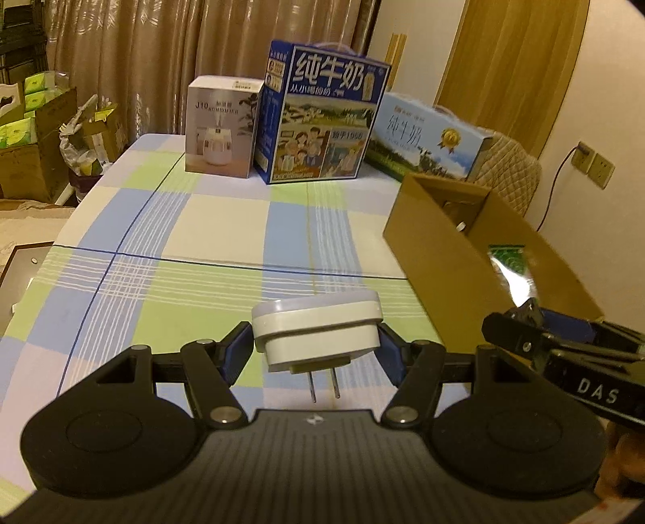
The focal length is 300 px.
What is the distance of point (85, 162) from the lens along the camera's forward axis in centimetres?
81.7

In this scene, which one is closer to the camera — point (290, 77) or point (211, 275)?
point (211, 275)

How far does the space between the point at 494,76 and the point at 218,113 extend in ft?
2.464

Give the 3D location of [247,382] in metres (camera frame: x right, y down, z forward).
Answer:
(-0.067, 0.127, 0.277)

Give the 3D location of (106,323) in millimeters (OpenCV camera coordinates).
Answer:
(-238, 78, 279)

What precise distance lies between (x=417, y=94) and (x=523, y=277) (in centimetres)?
66.8

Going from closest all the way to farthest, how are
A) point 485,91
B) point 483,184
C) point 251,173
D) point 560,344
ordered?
1. point 560,344
2. point 251,173
3. point 485,91
4. point 483,184

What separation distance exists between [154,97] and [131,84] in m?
0.160

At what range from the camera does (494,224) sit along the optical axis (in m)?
0.500

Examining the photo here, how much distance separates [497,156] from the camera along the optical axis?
2.501ft

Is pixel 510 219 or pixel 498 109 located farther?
pixel 498 109

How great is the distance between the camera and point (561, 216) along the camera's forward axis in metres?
0.744

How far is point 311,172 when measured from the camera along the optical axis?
60.0 centimetres

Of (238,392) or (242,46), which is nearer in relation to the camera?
(238,392)

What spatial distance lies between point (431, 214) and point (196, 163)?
439 millimetres

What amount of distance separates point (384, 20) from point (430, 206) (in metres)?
1.162

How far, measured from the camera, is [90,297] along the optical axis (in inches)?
11.71

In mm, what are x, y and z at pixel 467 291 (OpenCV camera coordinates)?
(178, 42, 318)

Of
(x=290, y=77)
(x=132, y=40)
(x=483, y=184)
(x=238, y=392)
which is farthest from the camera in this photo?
(x=132, y=40)

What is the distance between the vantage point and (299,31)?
1.152 m

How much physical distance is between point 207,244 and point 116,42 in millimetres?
1484

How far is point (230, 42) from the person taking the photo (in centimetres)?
116.5

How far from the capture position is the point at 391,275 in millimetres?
451
